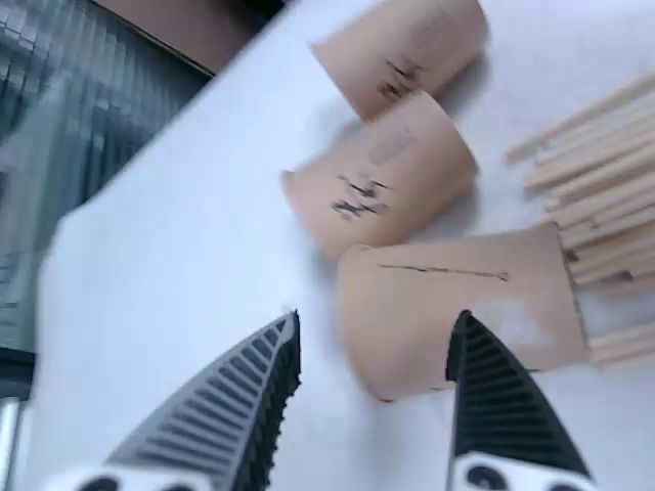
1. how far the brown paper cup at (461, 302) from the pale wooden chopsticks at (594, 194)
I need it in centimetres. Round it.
9 cm.
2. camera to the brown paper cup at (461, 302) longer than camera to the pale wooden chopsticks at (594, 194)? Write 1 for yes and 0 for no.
0
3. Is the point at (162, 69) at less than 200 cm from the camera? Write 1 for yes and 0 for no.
1
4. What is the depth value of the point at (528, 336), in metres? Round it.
0.16 m.
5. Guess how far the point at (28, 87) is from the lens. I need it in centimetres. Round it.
84 cm.
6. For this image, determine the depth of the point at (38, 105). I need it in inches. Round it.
33 in.
